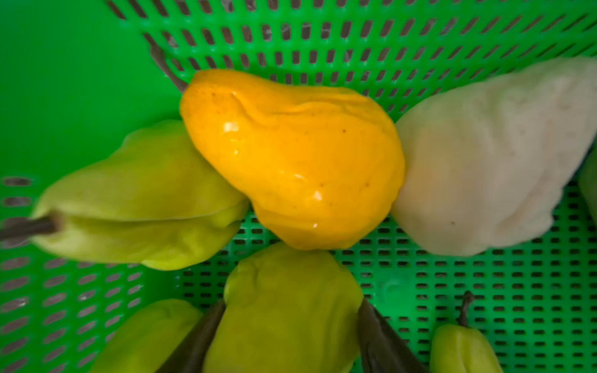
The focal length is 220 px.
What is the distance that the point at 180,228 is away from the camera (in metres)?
0.10

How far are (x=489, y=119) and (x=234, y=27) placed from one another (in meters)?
0.10

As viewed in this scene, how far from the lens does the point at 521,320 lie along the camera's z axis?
14.6 centimetres

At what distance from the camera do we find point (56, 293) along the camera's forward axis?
91 millimetres

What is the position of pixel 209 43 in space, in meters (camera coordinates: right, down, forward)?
(-0.037, -0.054, 0.088)

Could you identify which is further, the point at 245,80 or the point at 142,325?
the point at 142,325

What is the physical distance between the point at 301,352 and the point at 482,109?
97 millimetres

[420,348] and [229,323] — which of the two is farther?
[420,348]

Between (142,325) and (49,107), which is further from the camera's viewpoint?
(142,325)

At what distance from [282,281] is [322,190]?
3.5cm

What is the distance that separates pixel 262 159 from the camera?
0.247ft

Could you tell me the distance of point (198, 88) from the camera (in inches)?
2.98

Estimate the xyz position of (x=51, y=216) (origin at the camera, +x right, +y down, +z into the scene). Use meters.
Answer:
(-0.077, 0.009, 0.064)

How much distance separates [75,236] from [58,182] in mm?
19

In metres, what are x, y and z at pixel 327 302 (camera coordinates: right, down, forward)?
(0.010, 0.039, 0.079)

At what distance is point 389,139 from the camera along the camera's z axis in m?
0.08

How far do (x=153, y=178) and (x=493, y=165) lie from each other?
4.79 inches

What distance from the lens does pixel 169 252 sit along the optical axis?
95 millimetres

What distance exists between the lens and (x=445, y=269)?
0.473 ft

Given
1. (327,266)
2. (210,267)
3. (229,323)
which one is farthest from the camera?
(210,267)

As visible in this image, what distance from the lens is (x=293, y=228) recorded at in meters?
0.09

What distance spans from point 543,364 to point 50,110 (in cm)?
28.7

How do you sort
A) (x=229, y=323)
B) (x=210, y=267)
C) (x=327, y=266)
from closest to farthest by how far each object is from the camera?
(x=229, y=323) → (x=327, y=266) → (x=210, y=267)
